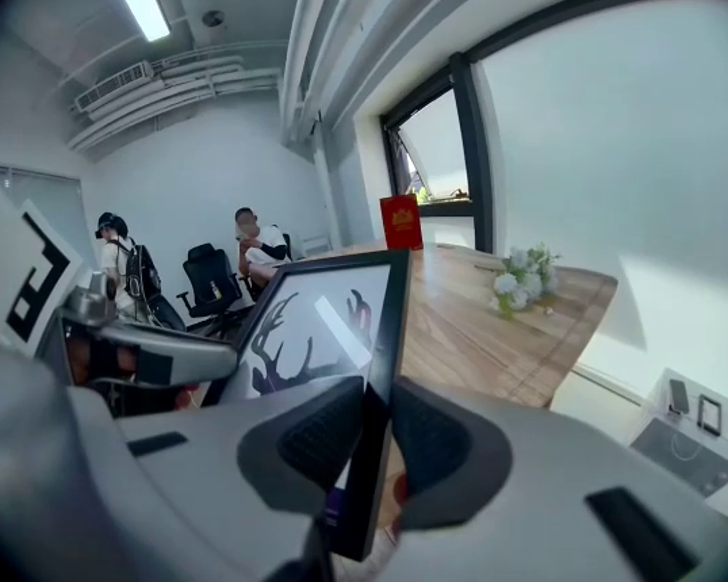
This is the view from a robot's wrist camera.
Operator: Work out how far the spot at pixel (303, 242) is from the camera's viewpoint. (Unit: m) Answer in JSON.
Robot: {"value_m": 2.47}
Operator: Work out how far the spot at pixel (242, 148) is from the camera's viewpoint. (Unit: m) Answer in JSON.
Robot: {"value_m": 1.87}
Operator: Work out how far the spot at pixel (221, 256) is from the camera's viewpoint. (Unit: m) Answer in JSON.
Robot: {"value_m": 2.08}
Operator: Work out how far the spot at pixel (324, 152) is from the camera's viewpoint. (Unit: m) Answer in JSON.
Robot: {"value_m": 1.88}
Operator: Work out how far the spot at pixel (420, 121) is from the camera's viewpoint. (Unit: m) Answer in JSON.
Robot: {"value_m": 1.21}
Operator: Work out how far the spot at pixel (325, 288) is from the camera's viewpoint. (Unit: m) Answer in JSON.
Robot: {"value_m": 0.16}
